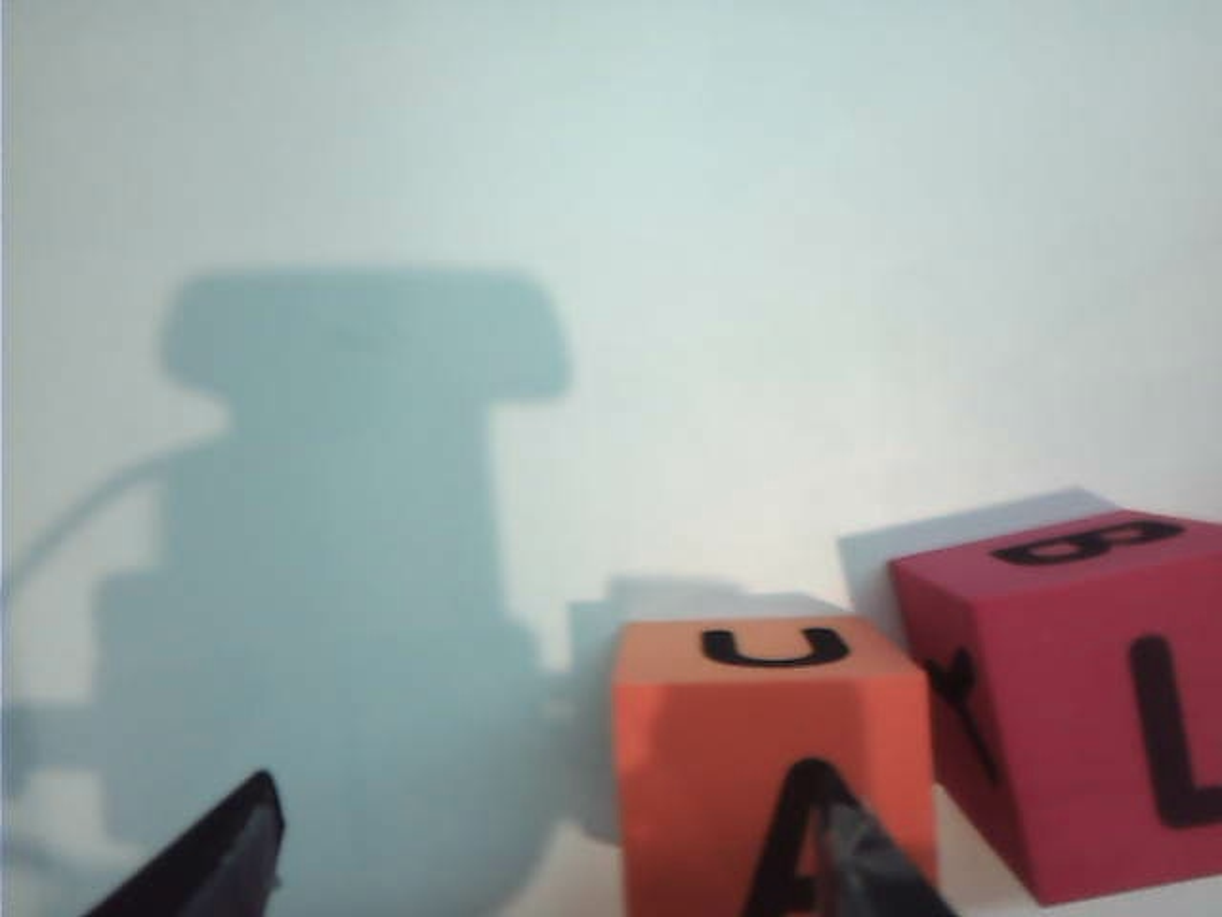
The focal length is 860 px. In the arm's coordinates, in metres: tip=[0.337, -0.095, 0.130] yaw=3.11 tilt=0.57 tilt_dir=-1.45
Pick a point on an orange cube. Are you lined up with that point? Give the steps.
Orange cube: pixel (722, 702)
Spot straight below the gripper: (596, 709)
Offset right in the picture: about 0.020 m
Offset up in the picture: about 0.003 m
Picture right, in the arm's axes = (cos(yaw), sin(yaw)) = (cos(3.11), sin(3.11)) = (-1.000, 0.032)
Picture up, in the arm's axes = (-sin(yaw), cos(yaw)) = (-0.032, -1.000)
Move = offset right * picture right + offset up * picture up = 0.020 * (-1.000, 0.032) + 0.003 * (-0.032, -1.000) = (-0.020, -0.002) m
Target = tip + move = (0.337, -0.095) + (-0.020, -0.002) = (0.317, -0.097) m
Length of the move = sqrt((-0.020)^2 + (-0.002)^2) = 0.02010 m
Lined up (within 0.02 m)? 0.02010 >= 0.02, so no
